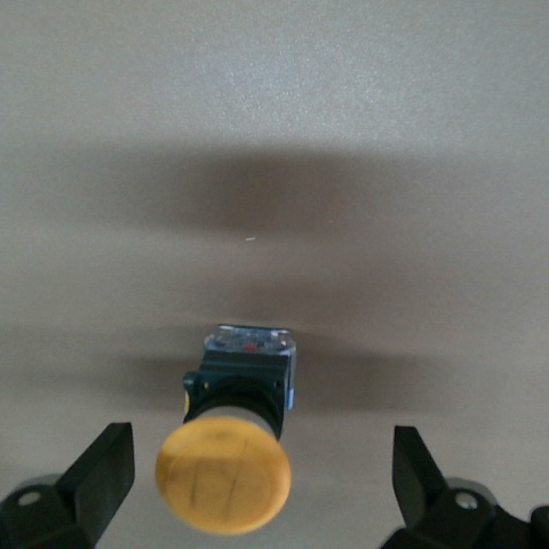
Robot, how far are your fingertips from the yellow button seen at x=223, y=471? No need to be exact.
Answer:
Distance is 4 centimetres.
